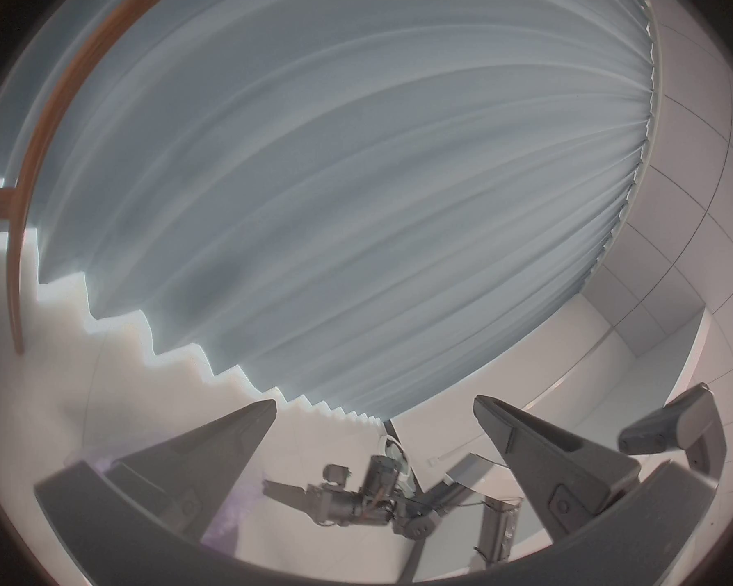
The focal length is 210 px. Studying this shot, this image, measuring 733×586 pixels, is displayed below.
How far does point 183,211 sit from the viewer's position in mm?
280

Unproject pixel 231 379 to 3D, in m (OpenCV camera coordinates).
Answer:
(-0.527, 0.333, 0.714)

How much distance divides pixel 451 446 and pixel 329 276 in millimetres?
2007

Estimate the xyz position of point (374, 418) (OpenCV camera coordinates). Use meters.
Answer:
(0.071, 1.137, 1.764)

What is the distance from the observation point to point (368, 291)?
1.914ft

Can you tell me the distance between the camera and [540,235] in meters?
0.690

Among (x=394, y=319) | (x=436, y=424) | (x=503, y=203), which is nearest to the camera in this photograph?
(x=503, y=203)

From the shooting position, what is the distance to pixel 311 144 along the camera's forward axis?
1.040 feet

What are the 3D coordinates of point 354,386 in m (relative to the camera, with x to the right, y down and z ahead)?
(-0.067, 0.499, 1.086)

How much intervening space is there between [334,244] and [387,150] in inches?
8.56

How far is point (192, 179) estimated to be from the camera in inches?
10.29

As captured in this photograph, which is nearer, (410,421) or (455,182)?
(455,182)

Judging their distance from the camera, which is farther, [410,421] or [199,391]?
[410,421]

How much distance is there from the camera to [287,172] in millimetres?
345

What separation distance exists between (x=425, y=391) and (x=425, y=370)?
54.4cm

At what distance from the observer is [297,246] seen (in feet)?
1.337

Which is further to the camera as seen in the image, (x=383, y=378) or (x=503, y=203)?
(x=383, y=378)

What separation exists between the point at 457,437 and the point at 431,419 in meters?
0.311

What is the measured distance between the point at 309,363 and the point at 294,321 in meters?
0.243

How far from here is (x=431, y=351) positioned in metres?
1.071

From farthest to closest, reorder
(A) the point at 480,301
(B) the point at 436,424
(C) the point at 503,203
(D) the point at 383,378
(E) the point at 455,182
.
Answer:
(B) the point at 436,424
(D) the point at 383,378
(A) the point at 480,301
(C) the point at 503,203
(E) the point at 455,182

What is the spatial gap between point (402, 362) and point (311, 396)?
0.514 metres

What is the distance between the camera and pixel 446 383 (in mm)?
1718
